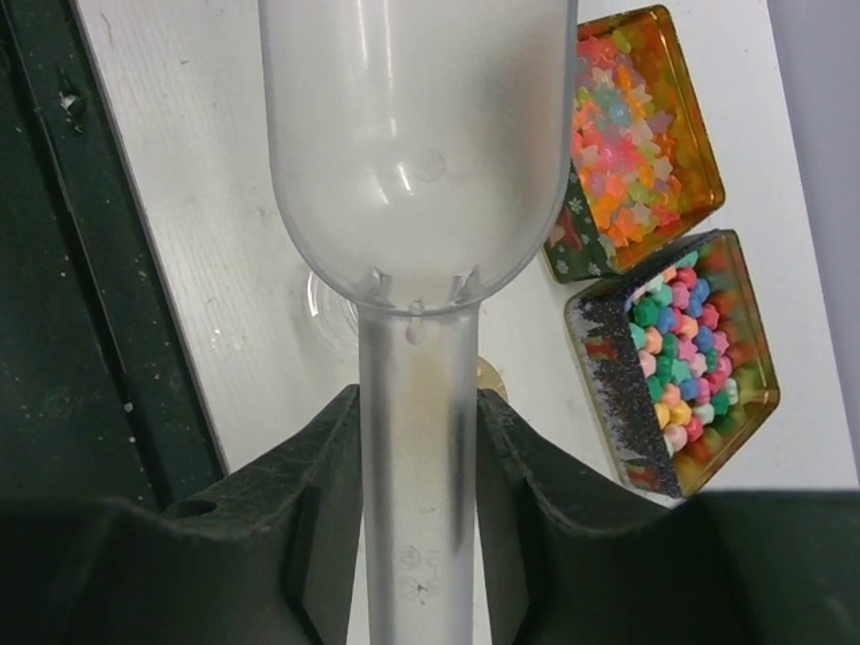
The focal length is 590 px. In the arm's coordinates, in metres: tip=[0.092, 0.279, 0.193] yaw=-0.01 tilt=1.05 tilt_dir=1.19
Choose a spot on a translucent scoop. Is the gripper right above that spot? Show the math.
Translucent scoop: at (419, 86)
Going straight down, the gripper lands at: (229, 377)
Gap right in the picture: about -0.025 m, after correcting for the viewing angle (in raw pixels, the point is right of the landing spot)
Gap up in the picture: about 0.058 m
Picture right, in the arm's axes = (cos(yaw), sin(yaw)) = (cos(-0.01), sin(-0.01)) = (1.000, -0.010)
Picture up, in the arm's axes = (-sin(yaw), cos(yaw)) = (0.010, 1.000)
Move = gap right * picture right + gap up * picture up = -0.025 * (1.000, -0.010) + 0.058 * (0.010, 1.000) = (-0.024, 0.058) m
Target = tip + move = (0.092, 0.279) + (-0.024, 0.058) = (0.068, 0.337) m
Distance to move = sqrt((-0.024)^2 + 0.058^2) = 0.063 m
Lined up (within 0.02 m)? 0.063 >= 0.02, so no
